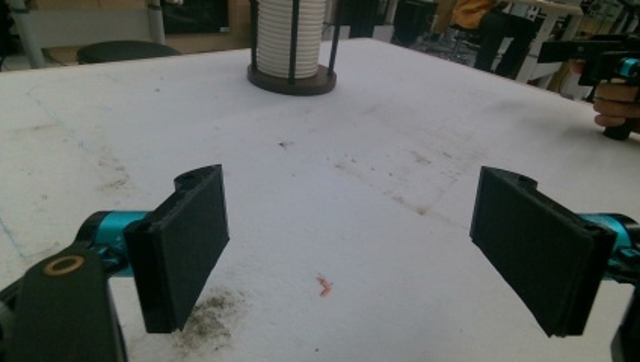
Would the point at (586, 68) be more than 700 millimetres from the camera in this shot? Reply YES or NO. NO
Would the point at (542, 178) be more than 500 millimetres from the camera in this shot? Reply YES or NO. NO
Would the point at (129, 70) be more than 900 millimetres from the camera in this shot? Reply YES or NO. NO
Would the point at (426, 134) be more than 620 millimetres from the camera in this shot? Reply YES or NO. NO
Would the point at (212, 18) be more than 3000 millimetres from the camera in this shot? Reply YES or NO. NO
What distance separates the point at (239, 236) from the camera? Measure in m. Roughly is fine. Its depth is about 0.17 metres.
